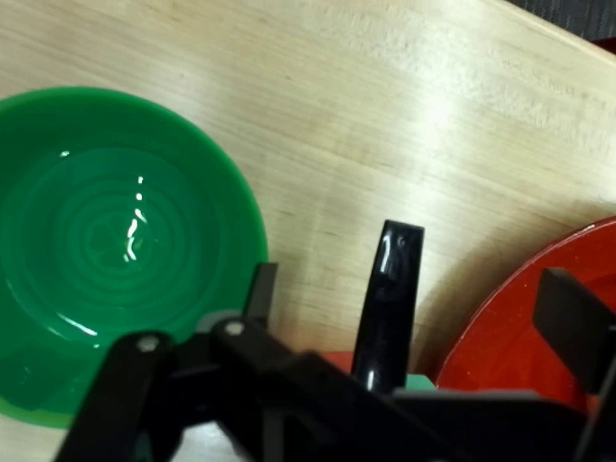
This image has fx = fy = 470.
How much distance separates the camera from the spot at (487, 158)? ~243 mm
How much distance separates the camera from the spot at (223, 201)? ~190 mm
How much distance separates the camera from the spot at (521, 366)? ~263 mm
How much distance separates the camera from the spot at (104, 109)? ~169 mm
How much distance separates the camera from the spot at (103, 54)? ~206 mm
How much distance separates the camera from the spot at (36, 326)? ~198 mm
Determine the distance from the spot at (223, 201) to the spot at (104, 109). ~54 mm
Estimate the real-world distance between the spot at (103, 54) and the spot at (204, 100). ~45 mm
